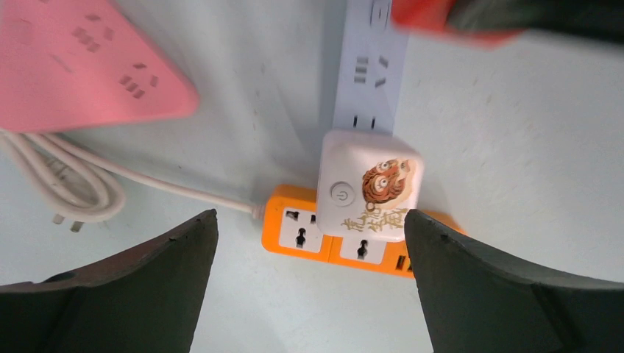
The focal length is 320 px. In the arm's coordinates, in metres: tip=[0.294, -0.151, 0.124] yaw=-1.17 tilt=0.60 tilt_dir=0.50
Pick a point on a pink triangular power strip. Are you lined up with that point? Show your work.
Pink triangular power strip: at (87, 77)
Going straight down, the gripper lands at: (315, 193)
Offset right in the image ≈ -0.162 m
Offset up in the image ≈ 0.069 m
Image right, in the arm's axes = (cos(yaw), sin(yaw)) = (cos(-1.17), sin(-1.17)) = (0.390, -0.921)
Image up, in the arm's axes = (-sin(yaw), cos(yaw)) = (0.921, 0.390)
Move = offset right × image right + offset up × image up = -0.162 × (0.390, -0.921) + 0.069 × (0.921, 0.390) = (0.000, 0.176) m
New position = tip + move = (0.294, -0.151) + (0.000, 0.176) = (0.294, 0.025) m
Length of the move = √(0.000² + 0.176²) = 0.176 m
Lined up (within 0.02 m)? 0.176 ≥ 0.02, so no
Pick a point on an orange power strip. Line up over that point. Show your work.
Orange power strip: at (293, 238)
Going straight down, the gripper lands at: (315, 193)
Offset right in the image ≈ -0.022 m
Offset up in the image ≈ -0.056 m
Image right, in the arm's axes = (cos(yaw), sin(yaw)) = (cos(-1.17), sin(-1.17)) = (0.390, -0.921)
Image up, in the arm's axes = (-sin(yaw), cos(yaw)) = (0.921, 0.390)
Move = offset right × image right + offset up × image up = -0.022 × (0.390, -0.921) + (-0.056) × (0.921, 0.390) = (-0.060, -0.002) m
New position = tip + move = (0.294, -0.151) + (-0.060, -0.002) = (0.234, -0.153) m
Length of the move = √((-0.060)² + (-0.002)²) = 0.060 m
Lined up already (within 0.02 m)? 0.060 ≥ 0.02, so no
